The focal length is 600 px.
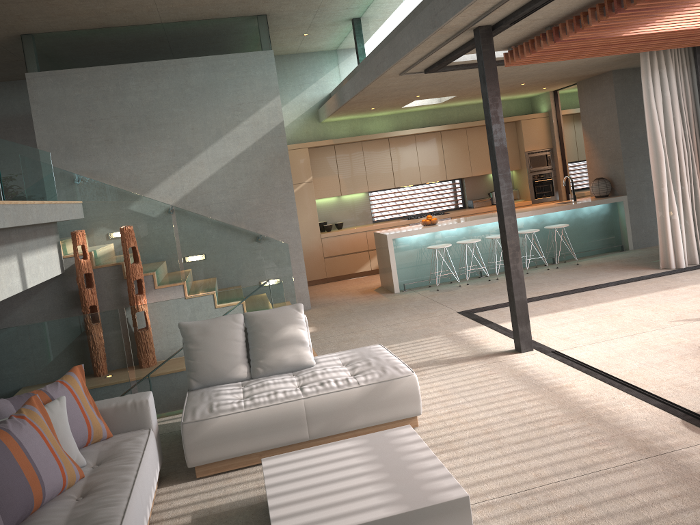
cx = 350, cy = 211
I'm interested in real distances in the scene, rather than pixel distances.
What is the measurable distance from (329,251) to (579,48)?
19.7 feet

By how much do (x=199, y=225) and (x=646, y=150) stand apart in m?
7.32

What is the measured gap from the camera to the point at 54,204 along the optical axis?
572 cm

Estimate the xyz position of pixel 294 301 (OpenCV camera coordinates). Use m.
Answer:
(-0.69, 1.11, 7.46)

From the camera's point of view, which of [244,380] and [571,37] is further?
[571,37]

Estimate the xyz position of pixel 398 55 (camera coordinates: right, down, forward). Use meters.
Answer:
(0.51, -1.64, 6.34)

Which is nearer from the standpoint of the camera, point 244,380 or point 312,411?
point 312,411

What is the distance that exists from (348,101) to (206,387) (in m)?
5.53

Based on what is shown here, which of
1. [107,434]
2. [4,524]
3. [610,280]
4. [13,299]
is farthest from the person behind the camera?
[610,280]

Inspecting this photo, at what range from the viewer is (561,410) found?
413cm

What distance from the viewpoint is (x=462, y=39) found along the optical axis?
581cm

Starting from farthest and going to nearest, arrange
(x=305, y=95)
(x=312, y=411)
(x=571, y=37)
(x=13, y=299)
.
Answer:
(x=305, y=95), (x=13, y=299), (x=571, y=37), (x=312, y=411)

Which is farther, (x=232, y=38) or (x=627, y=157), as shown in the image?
(x=627, y=157)

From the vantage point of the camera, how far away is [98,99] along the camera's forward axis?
8.19 m

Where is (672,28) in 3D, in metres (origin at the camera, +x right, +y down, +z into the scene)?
(3.06, -1.74, 5.72)

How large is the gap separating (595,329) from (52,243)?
18.7 feet

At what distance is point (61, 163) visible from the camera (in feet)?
26.6

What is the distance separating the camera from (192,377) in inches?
175

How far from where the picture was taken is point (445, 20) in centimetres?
503

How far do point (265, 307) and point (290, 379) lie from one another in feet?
3.41

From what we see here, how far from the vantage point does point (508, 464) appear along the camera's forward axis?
3.50 metres

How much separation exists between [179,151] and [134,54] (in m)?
1.45

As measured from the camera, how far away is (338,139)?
11.0 meters
